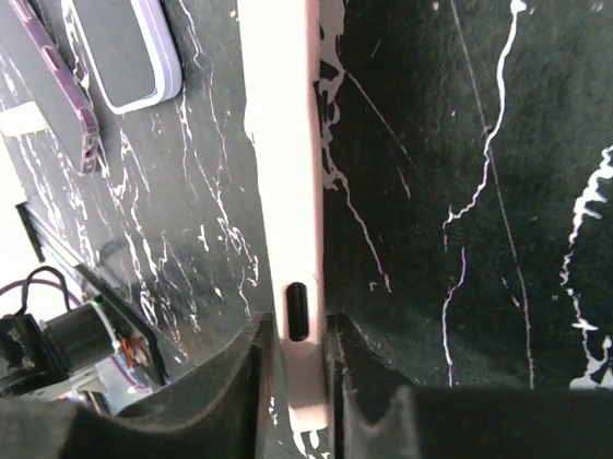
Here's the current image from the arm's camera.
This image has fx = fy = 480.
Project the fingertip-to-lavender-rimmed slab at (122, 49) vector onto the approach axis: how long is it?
About 13.5 cm.
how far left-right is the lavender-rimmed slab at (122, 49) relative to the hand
About 8.3 cm left.
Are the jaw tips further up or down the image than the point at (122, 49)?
In the image, the jaw tips appear further down.
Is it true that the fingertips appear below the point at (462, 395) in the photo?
No.
